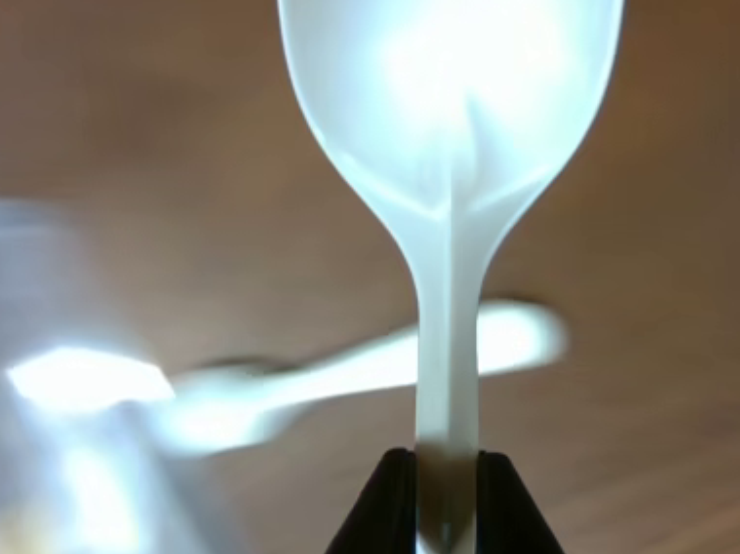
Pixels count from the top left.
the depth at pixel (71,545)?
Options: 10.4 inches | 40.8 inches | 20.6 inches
10.4 inches
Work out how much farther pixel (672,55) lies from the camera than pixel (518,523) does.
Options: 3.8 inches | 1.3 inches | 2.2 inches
3.8 inches
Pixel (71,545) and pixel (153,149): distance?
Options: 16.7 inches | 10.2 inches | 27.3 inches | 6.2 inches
6.2 inches
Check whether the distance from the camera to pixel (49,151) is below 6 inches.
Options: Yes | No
No
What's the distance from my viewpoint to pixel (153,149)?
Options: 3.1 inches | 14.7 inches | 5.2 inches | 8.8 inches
8.8 inches
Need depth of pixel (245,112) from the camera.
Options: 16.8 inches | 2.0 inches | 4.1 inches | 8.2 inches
8.2 inches
